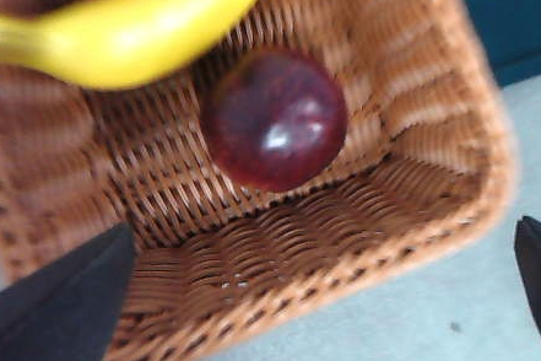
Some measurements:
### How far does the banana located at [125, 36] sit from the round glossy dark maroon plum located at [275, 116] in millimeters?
about 66 millimeters

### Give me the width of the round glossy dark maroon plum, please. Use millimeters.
about 57 millimeters

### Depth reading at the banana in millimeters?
about 215 millimeters

